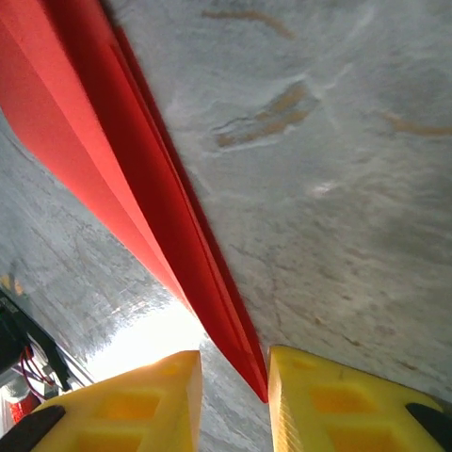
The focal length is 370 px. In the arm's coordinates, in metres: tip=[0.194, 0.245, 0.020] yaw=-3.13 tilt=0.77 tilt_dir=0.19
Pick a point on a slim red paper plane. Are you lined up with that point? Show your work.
Slim red paper plane: at (65, 77)
Going straight down, the gripper lands at: (250, 351)
Error right in the image ~ -0.059 m
Error up in the image ~ 0.063 m
Image right, in the arm's axes = (cos(yaw), sin(yaw)) = (cos(-3.13), sin(-3.13)) = (-1.000, -0.012)
Image up, in the arm's axes = (-sin(yaw), cos(yaw)) = (0.012, -1.000)
Move = error right * image right + error up * image up = -0.059 * (-1.000, -0.012) + 0.063 * (0.012, -1.000) = (0.060, -0.062) m
New position = tip + move = (0.194, 0.245) + (0.060, -0.062) = (0.254, 0.183) m
Distance to move = sqrt(0.060**2 + (-0.062)**2) = 0.086 m
Lined up (within 0.02 m)? 0.086 >= 0.02, so no
